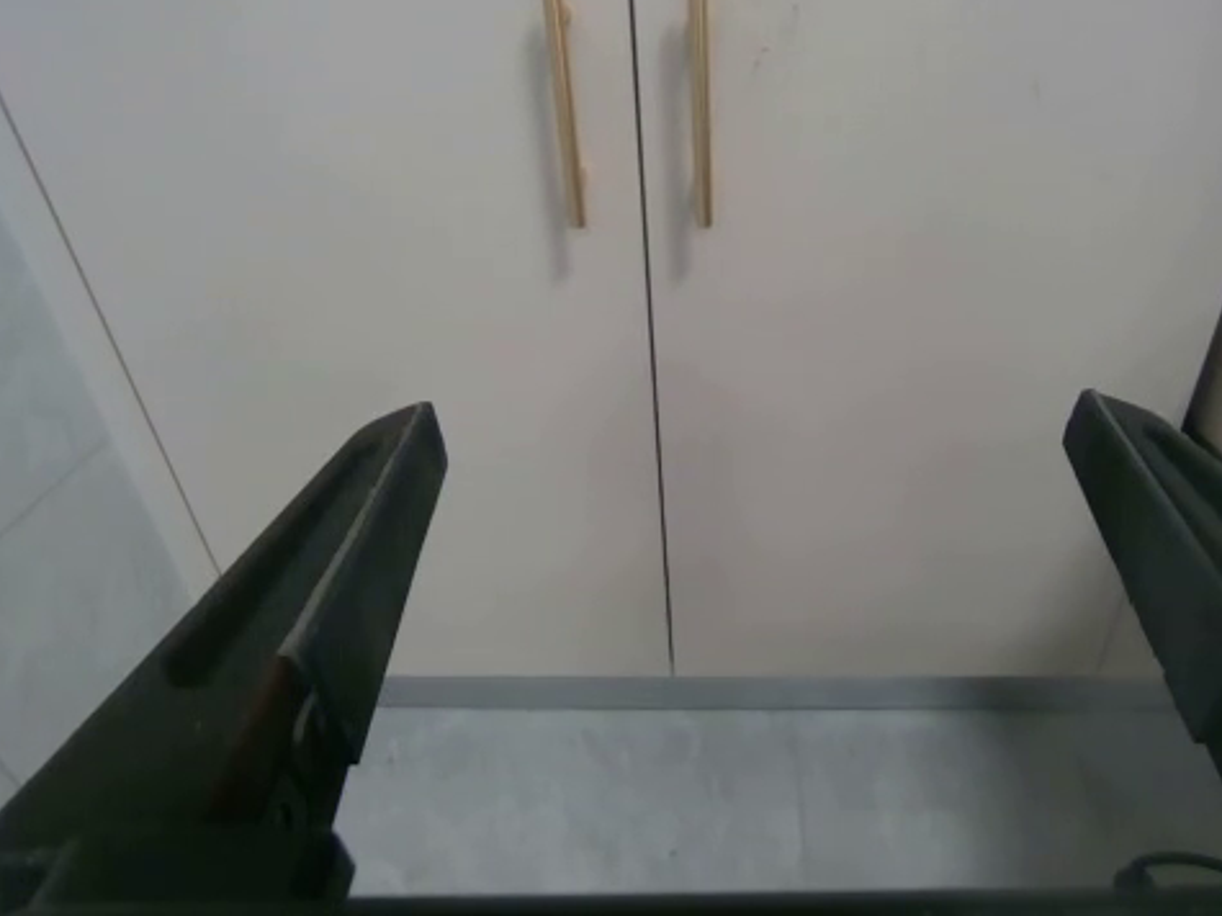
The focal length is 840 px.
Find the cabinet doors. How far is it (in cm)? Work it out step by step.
Pixel: (909, 248)
Edge pixels: (654, 333), (1212, 333)
Span in pixels = 1212 - 654 = 558 px
True span ≈ 41.2 cm
Distance from the camera = focal length × true span / span in pixels = 840 × 41.2 / 558 = 62.0 cm
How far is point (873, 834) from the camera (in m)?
0.82
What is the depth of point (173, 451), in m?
0.67
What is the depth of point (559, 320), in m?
0.61
